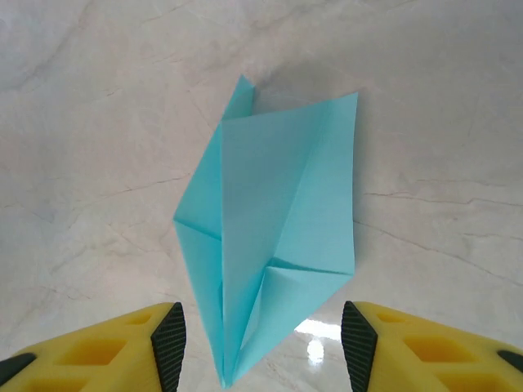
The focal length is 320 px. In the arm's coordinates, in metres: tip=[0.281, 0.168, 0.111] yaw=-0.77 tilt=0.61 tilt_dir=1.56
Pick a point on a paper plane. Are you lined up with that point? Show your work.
Paper plane: pixel (278, 237)
Going straight down, the gripper lands at: (338, 252)
Gap right in the image ≈ -0.036 m
Gap up in the image ≈ 0.007 m
Image right, in the arm's axes = (cos(yaw), sin(yaw)) = (cos(-0.77), sin(-0.77)) = (0.718, -0.696)
Image up, in the arm's axes = (-sin(yaw), cos(yaw)) = (0.696, 0.718)
Move = gap right × image right + gap up × image up = -0.036 × (0.718, -0.696) + 0.007 × (0.696, 0.718) = (-0.021, 0.030) m
New position = tip + move = (0.281, 0.168) + (-0.021, 0.030) = (0.260, 0.198) m
Length of the move = √((-0.021)² + 0.030²) = 0.037 m
Lined up (within 0.02 m)? 0.037 ≥ 0.02, so no
